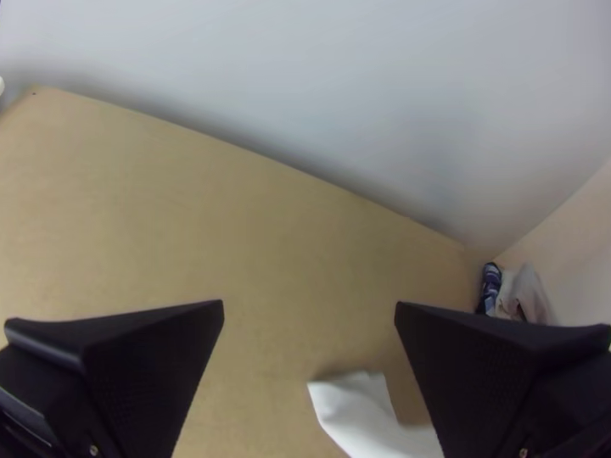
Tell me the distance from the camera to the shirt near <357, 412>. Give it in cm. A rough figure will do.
24 centimetres
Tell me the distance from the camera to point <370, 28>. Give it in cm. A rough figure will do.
42 centimetres
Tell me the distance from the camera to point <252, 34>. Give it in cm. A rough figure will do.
43 centimetres
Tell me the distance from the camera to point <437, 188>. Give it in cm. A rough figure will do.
73 centimetres
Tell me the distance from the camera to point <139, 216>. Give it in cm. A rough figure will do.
26 centimetres
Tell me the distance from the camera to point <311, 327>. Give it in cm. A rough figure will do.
29 centimetres
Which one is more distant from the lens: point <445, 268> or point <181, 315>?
point <445, 268>
